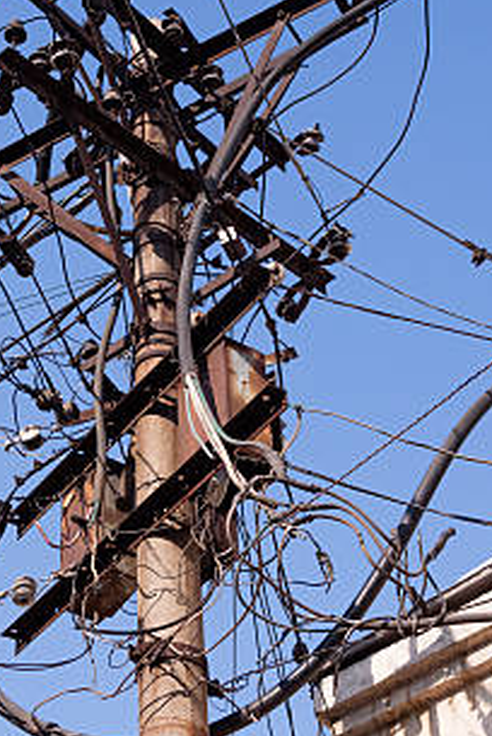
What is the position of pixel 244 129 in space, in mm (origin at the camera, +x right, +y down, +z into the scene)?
(-5, -1076, 7632)

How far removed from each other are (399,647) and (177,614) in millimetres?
2283

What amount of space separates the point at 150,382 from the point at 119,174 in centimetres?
150

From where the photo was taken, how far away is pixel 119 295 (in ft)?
29.0

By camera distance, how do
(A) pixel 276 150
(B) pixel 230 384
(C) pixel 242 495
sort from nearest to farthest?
(C) pixel 242 495 < (B) pixel 230 384 < (A) pixel 276 150

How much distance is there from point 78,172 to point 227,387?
189 centimetres

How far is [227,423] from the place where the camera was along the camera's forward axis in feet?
25.0

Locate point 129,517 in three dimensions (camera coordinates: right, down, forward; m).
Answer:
(-0.50, 0.64, 7.34)

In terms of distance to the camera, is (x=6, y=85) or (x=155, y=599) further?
(x=6, y=85)

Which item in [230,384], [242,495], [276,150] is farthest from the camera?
[276,150]

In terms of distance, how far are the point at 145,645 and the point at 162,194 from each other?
249 cm

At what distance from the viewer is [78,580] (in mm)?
7775

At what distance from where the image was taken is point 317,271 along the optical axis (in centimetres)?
879

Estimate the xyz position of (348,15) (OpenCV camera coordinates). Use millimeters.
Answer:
(438, -1503, 7228)

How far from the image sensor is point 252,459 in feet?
24.5

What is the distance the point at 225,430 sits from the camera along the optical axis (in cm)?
761

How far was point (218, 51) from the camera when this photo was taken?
9.17m

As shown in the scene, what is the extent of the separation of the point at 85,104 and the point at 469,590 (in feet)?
10.4

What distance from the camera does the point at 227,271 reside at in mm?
8469

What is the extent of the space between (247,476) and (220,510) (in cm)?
23

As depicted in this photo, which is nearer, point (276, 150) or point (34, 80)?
point (34, 80)

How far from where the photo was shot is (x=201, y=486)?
7.36 meters
